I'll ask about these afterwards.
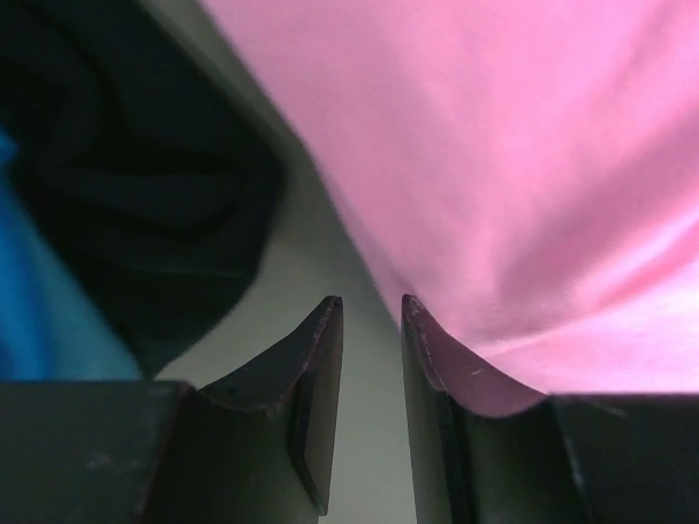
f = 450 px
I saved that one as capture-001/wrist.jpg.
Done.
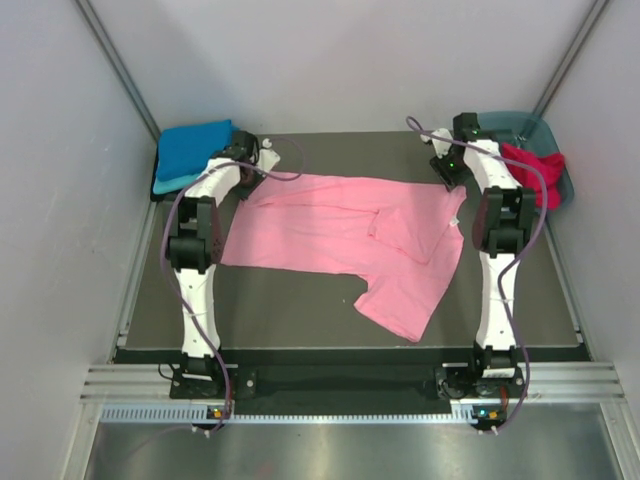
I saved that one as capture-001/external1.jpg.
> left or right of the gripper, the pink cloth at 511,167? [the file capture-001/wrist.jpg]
right
